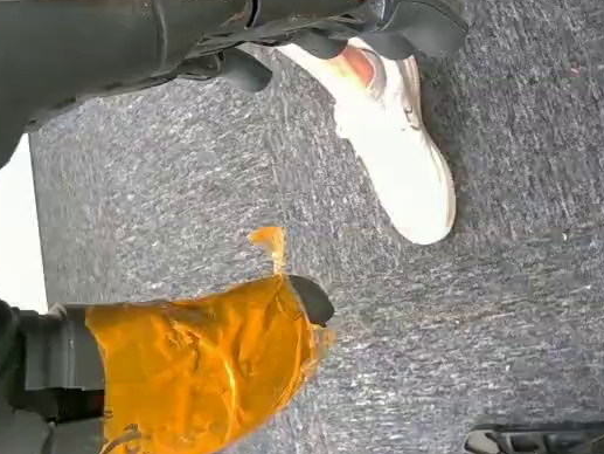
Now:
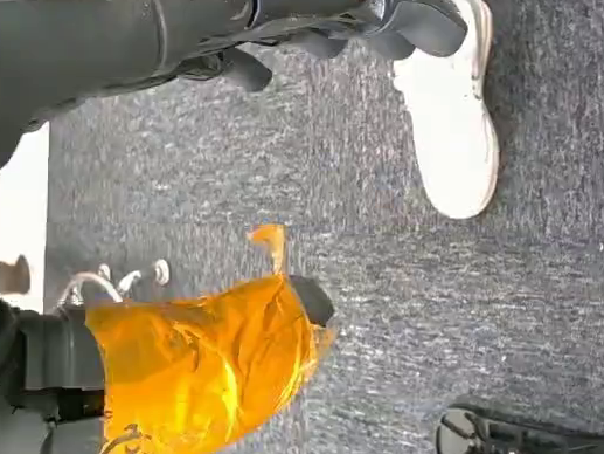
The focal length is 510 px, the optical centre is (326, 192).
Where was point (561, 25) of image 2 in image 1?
[474, 49]
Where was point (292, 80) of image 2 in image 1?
[255, 155]
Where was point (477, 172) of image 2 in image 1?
[435, 195]
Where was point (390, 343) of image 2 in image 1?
[399, 382]
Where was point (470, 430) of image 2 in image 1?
[494, 449]
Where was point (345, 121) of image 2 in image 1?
[309, 181]
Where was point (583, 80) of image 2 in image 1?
[506, 91]
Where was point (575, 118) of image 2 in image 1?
[509, 126]
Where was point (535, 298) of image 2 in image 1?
[520, 302]
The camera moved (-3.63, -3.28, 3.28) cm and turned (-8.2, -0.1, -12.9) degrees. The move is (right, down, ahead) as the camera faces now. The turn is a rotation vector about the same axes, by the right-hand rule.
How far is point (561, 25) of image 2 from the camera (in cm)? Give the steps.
Same point in image 1: (474, 49)
Lens distortion: small
Corrected for the turn = (474, 49) rotated by (8.2, 0.1, 12.9) degrees = (520, 6)
Shift in x = 520 − 561 = -41 px
Pixels from centre = 520 − 326 = 194 px
Depth = (focal length × move right − pixels from centre × move ahead) / shift = (510 × (-3.63) − 194 × 3.28) / (-41) = (-1851.3 − 636.32) / (-41) = -2487.62 / (-41) = 60.7 cm
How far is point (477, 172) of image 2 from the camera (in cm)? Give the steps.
Same point in image 1: (435, 195)
Lens distortion: small
Corrected for the turn = (435, 195) rotated by (8.2, 0.1, 12.9) degrees = (441, 147)
Shift in x = 441 − 477 = -36 px
Pixels from centre = 441 − 326 = 115 px
Depth = (focal length × move right − pixels from centre × move ahead) / shift = (510 × (-3.63) − 115 × 3.28) / (-36) = (-1851.3 − 377.2) / (-36) = -2228.5 / (-36) = 61.9 cm
